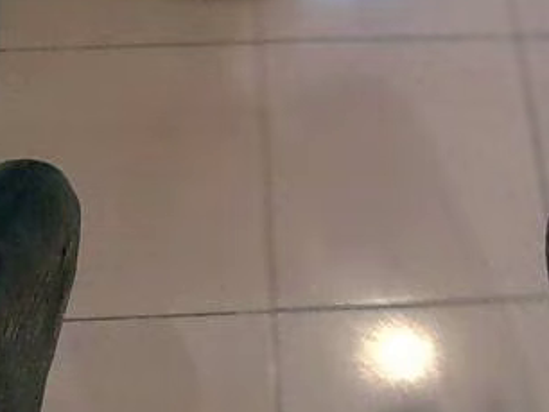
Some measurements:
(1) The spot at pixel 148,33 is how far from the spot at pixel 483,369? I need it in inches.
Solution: ~19.5 inches
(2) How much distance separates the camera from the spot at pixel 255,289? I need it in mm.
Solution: ~714 millimeters
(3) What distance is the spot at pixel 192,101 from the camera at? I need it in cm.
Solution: ~78.0 centimeters
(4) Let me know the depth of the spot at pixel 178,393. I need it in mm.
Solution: ~688 millimeters
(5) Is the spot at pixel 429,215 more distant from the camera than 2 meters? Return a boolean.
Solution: False
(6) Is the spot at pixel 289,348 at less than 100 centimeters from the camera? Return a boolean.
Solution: True
